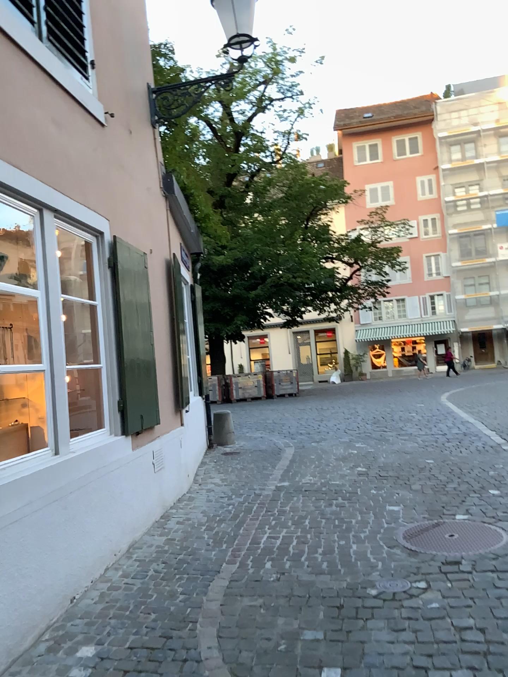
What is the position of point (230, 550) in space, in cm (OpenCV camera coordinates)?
(-15, 149, 382)

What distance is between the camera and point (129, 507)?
162 inches

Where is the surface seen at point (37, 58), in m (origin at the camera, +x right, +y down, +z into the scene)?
(-1.26, -1.60, 3.29)

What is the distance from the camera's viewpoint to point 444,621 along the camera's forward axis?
2662 millimetres

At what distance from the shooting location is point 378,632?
2.62 meters

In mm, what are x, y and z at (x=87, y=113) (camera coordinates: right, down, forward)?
(-1176, -1545, 3996)

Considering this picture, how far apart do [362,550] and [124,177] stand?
342 cm

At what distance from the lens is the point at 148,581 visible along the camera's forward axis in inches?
132

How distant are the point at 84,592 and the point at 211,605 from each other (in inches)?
29.9

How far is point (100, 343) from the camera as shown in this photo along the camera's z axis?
4.00 m

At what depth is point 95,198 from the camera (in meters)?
4.02

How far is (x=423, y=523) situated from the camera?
3.97 metres

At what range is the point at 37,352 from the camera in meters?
3.35

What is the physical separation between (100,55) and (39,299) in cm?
225

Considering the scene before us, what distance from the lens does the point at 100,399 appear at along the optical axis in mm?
3918

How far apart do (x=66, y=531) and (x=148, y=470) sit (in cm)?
144

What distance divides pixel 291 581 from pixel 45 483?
149cm

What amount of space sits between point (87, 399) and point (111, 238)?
125 centimetres
